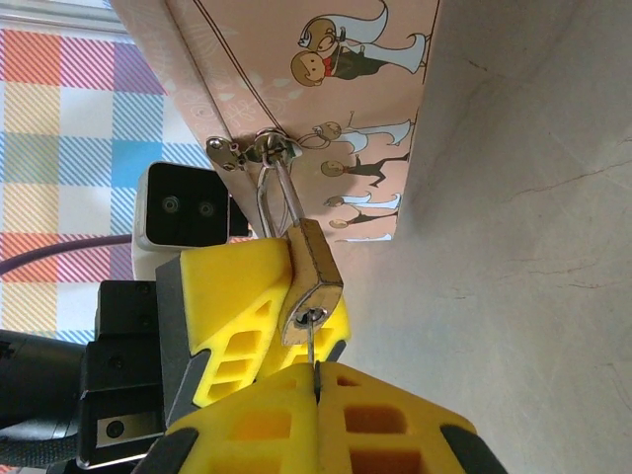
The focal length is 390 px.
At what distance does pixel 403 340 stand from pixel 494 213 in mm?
121

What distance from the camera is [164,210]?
18.4cm

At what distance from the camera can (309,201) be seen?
0.615 ft

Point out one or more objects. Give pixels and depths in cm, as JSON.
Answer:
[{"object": "thin grey key", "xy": [310, 342], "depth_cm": 11.9}, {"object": "pink tin", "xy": [326, 79], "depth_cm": 11.9}]

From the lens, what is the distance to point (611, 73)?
0.119m

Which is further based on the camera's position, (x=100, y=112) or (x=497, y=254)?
(x=100, y=112)

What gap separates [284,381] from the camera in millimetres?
80

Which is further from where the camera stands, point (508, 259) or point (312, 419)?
point (508, 259)

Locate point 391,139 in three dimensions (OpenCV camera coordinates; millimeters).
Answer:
(30, -37, 146)

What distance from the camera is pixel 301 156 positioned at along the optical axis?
154 millimetres

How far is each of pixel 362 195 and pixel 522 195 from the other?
0.067 metres

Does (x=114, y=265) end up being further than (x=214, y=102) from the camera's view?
Yes

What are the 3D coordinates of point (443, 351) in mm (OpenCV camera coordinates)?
(72, 61, 209)

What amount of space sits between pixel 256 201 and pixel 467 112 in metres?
0.114

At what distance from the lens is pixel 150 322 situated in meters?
0.159

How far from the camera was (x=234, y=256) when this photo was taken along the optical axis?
0.383 ft

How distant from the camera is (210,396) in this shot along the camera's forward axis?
4.98 inches

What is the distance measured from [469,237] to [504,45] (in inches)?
3.40
